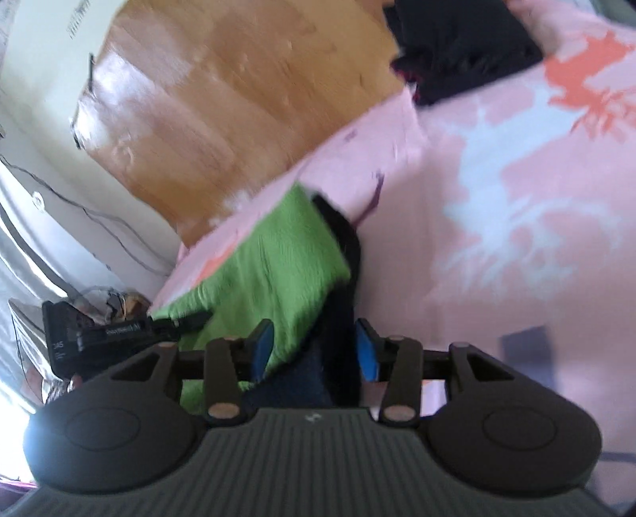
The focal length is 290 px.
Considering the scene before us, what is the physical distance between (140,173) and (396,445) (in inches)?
31.30

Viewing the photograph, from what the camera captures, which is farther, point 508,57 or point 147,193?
point 147,193

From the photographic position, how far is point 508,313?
11.3cm

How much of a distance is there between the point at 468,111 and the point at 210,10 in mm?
463

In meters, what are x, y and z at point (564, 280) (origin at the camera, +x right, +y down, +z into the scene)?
(0.113, 0.011, 0.098)

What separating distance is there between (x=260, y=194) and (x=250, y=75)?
241mm

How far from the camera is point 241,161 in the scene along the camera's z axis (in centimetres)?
59.9

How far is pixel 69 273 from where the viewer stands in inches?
31.94

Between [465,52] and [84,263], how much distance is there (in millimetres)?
1049

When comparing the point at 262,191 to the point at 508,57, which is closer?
the point at 508,57

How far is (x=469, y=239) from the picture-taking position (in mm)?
156

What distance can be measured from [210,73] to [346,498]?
0.605 m

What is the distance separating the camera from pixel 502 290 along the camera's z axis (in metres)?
0.122

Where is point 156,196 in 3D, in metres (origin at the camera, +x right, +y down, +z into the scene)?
(-0.408, -0.157, 0.703)

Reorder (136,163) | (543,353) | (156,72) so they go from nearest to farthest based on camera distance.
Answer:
(543,353)
(156,72)
(136,163)

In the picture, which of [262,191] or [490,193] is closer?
[490,193]

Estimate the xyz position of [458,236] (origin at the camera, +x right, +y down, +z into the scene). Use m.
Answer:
(0.088, -0.012, 0.163)

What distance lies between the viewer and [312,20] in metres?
0.373

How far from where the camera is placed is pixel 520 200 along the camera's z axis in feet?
0.463

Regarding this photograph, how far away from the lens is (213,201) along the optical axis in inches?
27.05

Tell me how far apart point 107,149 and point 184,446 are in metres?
0.818

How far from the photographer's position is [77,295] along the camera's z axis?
0.908 meters

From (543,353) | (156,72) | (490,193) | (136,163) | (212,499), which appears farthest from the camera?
(136,163)
